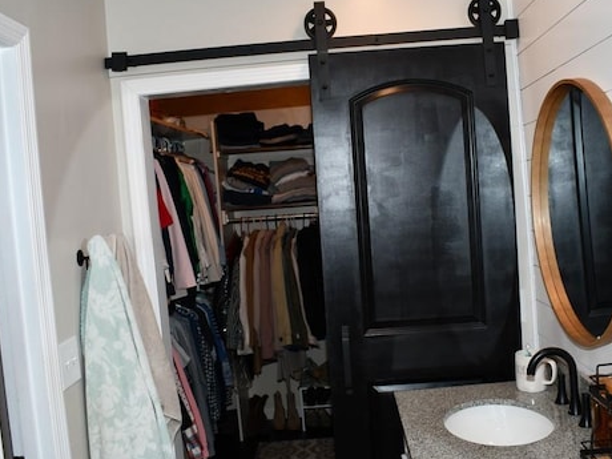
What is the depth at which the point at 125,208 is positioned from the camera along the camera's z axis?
2092 millimetres

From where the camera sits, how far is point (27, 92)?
1518 mm

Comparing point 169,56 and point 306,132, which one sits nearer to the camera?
point 169,56

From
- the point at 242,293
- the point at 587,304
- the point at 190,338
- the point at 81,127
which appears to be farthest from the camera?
the point at 242,293

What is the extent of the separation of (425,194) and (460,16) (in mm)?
671

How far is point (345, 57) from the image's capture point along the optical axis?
1.93m

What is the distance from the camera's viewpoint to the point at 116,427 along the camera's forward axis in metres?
1.72

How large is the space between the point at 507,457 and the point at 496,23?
4.77 feet

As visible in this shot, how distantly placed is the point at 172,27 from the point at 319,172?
0.78 m

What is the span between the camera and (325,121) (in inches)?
76.5

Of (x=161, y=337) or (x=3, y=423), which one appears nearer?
(x=3, y=423)

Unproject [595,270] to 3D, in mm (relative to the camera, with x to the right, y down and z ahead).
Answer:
(782, 111, 1400)

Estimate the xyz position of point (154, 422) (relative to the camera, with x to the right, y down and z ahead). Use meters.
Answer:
(-0.48, 0.62, 1.75)

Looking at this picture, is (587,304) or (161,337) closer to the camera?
(587,304)

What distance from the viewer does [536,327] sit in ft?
6.30

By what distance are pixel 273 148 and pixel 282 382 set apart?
1.63 metres

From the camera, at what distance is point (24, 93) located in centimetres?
151

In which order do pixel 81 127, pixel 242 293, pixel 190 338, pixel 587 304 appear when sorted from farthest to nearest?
pixel 242 293 → pixel 190 338 → pixel 81 127 → pixel 587 304

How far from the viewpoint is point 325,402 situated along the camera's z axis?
354 cm

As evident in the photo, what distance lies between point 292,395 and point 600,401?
2.69m

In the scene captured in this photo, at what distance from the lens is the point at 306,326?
10.9 ft

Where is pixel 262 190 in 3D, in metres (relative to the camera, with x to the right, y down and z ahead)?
(-0.28, -0.25, 3.53)

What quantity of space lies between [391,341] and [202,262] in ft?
4.37
